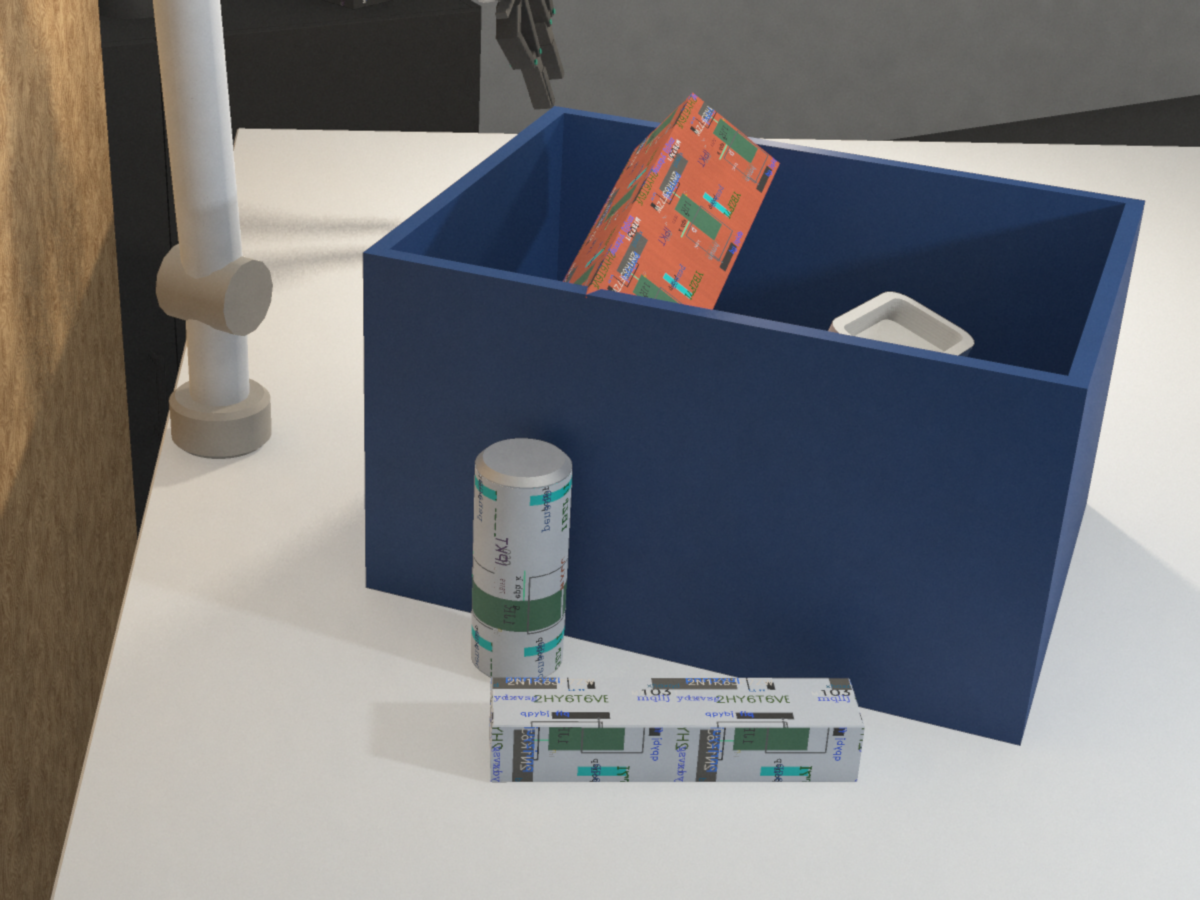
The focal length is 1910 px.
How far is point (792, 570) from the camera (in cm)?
105.6
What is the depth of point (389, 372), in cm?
109.1
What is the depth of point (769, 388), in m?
1.01
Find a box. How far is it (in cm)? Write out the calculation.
Pixel: (674, 730)
Edges: (489, 729), (864, 729)
Apparent span = 864 - 489 = 375 px
Real span ≈ 19.7 cm
Distance = focal length * real span / apparent span = 1910 * 19.7 / 375 = 100.3 cm
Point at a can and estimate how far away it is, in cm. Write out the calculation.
Pixel: (520, 558)
Edges: (473, 557), (567, 559)
Apparent span = sqrt((567 - 473)^2 + (559 - 557)^2) = 94 px
Real span ≈ 5.2 cm
Distance = focal length * real span / apparent span = 1910 * 5.2 / 94 = 105.7 cm
